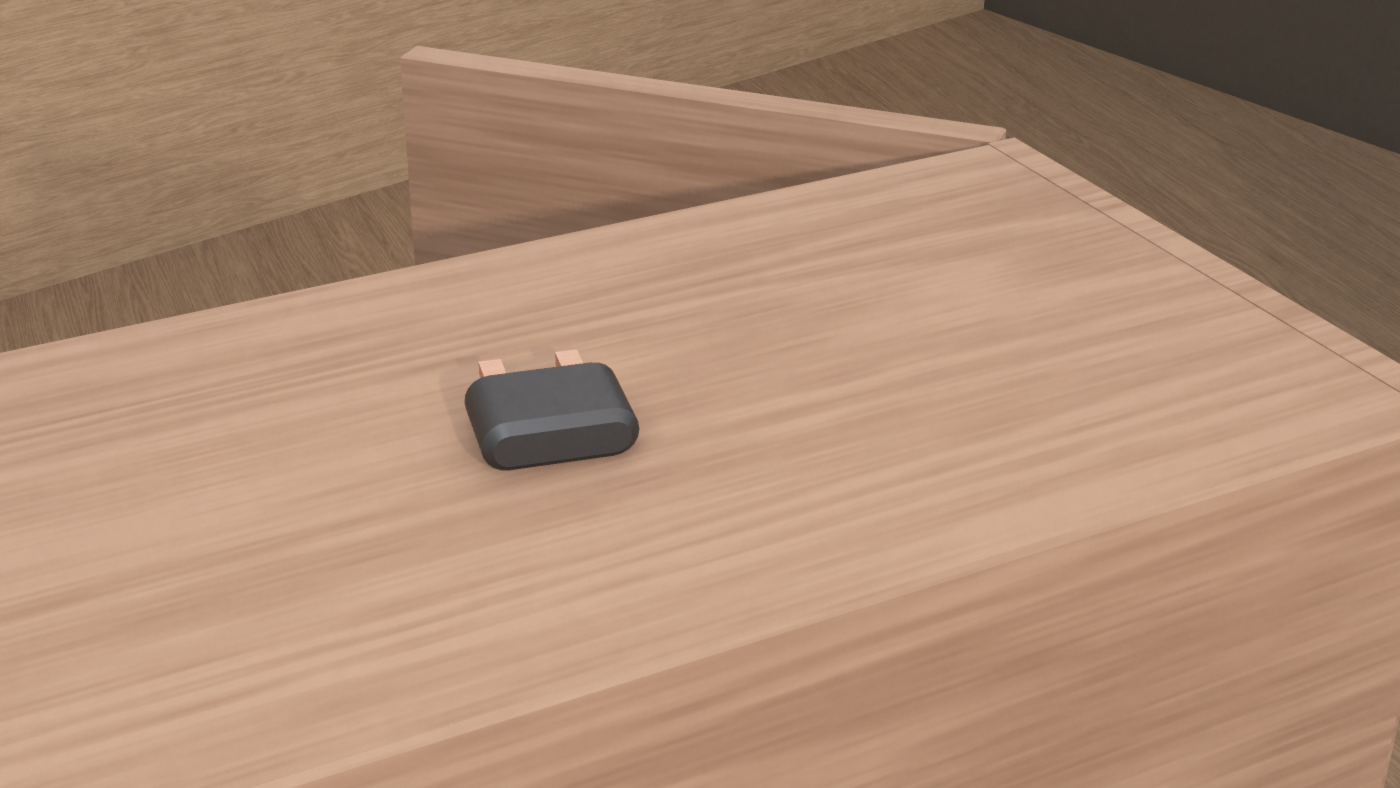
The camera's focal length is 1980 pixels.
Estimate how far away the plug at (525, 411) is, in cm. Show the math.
Actual size ≈ 4.1 cm
Edge pixels: (470, 419), (625, 397)
Size in pixels = √((625 − 470)² + (419 − 397)²) = 157 px
Depth = focal length × actual size ÷ size in pixels = 1980 × 4.1 ÷ 157 = 51.7 cm
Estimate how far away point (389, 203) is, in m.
3.820
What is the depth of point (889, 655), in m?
0.485
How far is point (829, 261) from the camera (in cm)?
63.7
